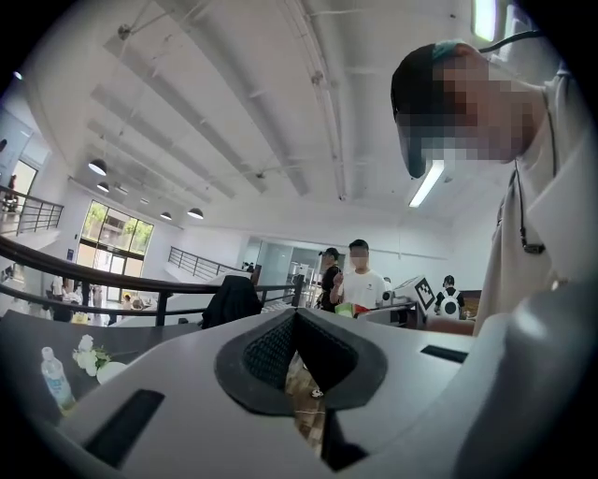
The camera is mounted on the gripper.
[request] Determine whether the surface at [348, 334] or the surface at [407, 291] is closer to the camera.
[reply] surface at [348, 334]
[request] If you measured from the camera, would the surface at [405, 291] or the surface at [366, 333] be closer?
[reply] surface at [366, 333]
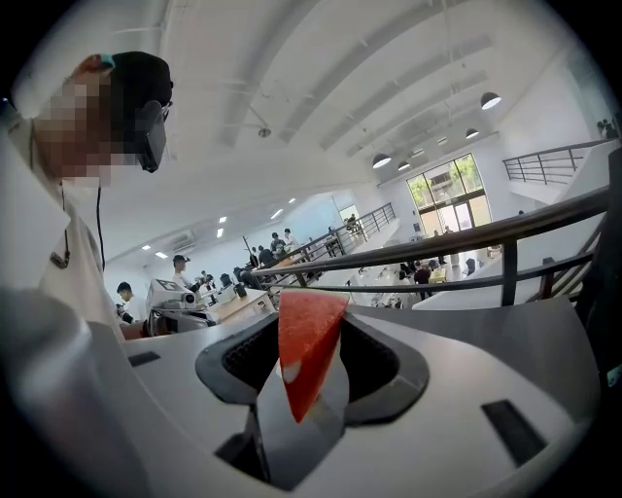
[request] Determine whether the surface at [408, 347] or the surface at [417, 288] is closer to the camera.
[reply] surface at [408, 347]
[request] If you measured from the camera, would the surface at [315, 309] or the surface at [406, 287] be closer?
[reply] surface at [315, 309]
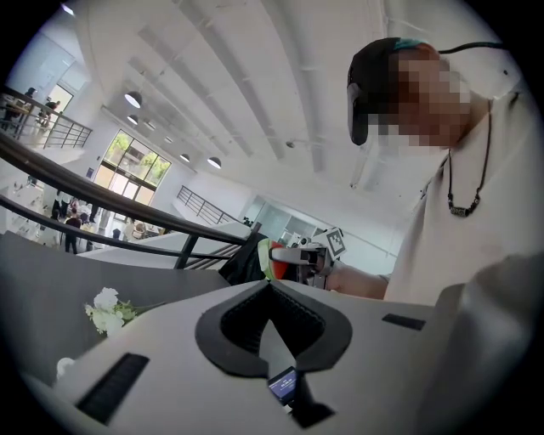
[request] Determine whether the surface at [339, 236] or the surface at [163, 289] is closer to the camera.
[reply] surface at [339, 236]
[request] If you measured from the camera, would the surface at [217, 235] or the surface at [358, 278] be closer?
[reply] surface at [358, 278]
